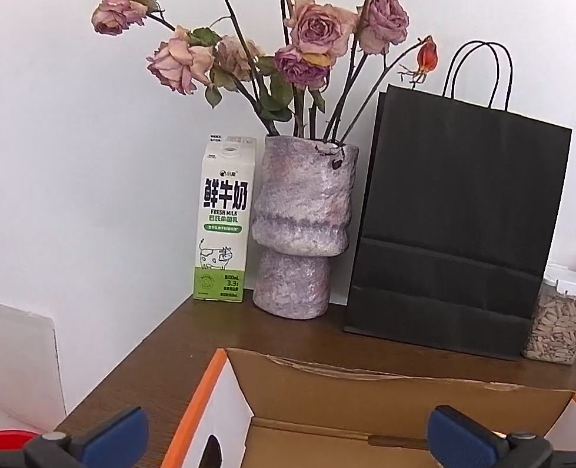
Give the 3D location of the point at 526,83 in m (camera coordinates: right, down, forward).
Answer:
(0.356, -0.240, 0.570)

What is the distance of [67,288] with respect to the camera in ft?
2.572

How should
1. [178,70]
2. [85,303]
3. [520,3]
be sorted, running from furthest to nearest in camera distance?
[85,303]
[520,3]
[178,70]

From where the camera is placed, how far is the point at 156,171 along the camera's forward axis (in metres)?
0.703

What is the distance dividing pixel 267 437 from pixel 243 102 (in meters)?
0.493

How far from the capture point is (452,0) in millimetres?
565

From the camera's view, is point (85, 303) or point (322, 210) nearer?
point (322, 210)

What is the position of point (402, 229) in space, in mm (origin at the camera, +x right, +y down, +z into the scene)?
(143, -8, 544)

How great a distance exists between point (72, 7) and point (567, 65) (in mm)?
842

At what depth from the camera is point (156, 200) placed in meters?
0.713

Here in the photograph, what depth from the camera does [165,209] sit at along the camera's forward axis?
0.714 m

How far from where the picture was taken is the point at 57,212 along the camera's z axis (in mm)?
754

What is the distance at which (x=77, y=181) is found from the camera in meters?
0.733

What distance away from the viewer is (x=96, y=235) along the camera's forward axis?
29.44 inches

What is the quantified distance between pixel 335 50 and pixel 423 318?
349mm

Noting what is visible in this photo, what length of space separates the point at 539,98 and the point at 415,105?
0.230m

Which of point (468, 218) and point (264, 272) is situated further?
point (264, 272)

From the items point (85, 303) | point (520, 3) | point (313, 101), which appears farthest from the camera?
point (85, 303)

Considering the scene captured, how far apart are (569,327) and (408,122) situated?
0.363 m

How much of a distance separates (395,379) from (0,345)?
36.86 inches

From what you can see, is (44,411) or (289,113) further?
(44,411)

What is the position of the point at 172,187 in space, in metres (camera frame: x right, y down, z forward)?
(-0.189, -0.079, 0.704)

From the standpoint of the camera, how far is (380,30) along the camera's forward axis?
43.6 centimetres
